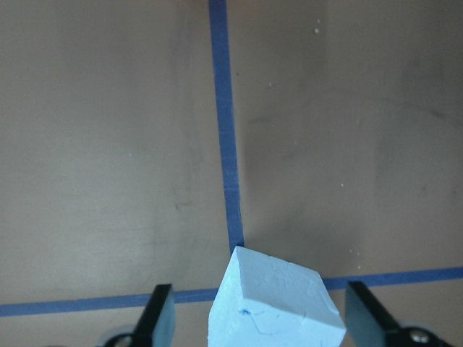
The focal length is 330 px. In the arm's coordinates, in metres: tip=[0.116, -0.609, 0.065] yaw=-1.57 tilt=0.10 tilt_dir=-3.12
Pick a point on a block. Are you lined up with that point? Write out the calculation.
Block: pixel (274, 307)
Going straight down, the gripper lands at: (251, 240)
Offset right in the image ≈ 0.009 m
Offset up in the image ≈ -0.013 m
Image right, in the arm's axes = (cos(yaw), sin(yaw)) = (cos(-1.57), sin(-1.57)) = (0.001, -1.000)
Image up, in the arm's axes = (-sin(yaw), cos(yaw)) = (1.000, 0.001)
Move = offset right × image right + offset up × image up = 0.009 × (0.001, -1.000) + (-0.013) × (1.000, 0.001) = (-0.013, -0.009) m
Goal = tip + move = (0.116, -0.609) + (-0.013, -0.009) = (0.103, -0.618) m
Distance to move = √((-0.013)² + (-0.009)²) = 0.016 m
Lined up (within 0.02 m)? 0.016 < 0.02, so yes
